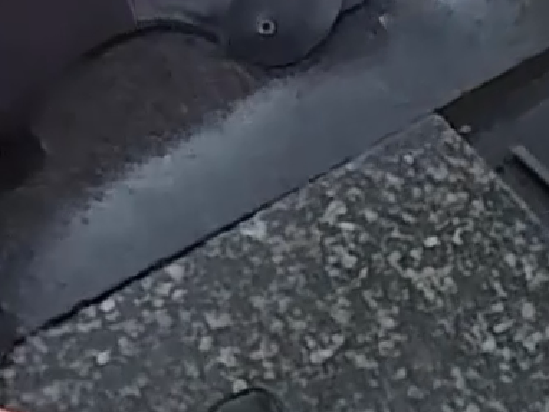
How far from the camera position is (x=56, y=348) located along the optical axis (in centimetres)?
37.5

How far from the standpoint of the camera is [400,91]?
0.434 metres

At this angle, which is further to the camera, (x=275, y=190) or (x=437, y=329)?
(x=275, y=190)

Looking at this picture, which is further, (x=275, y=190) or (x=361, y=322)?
(x=275, y=190)

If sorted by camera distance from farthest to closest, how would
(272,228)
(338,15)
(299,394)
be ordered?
(338,15)
(272,228)
(299,394)

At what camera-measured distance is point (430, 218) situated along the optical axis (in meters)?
0.388

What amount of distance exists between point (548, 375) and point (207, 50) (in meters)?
0.237

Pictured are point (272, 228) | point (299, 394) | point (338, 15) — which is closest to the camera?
point (299, 394)

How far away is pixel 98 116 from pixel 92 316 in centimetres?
11.5

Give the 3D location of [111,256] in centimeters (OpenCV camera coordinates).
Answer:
(-6.8, 2.1, 40.3)

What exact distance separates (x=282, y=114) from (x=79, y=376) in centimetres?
15.2

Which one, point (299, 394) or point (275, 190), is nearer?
point (299, 394)

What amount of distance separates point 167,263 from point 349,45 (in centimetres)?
14.5

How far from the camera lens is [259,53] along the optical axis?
464mm

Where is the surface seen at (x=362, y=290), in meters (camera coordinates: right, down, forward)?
(0.036, 0.034, 0.371)

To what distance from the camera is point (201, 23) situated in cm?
47.3

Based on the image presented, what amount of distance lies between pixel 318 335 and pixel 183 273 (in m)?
0.065

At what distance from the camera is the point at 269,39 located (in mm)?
464

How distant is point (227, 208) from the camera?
405mm

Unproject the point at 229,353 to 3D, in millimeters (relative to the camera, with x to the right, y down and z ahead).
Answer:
(-17, 57, 361)

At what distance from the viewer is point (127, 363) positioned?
0.366 metres

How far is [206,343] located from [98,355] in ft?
0.136

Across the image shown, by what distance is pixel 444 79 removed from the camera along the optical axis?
438mm
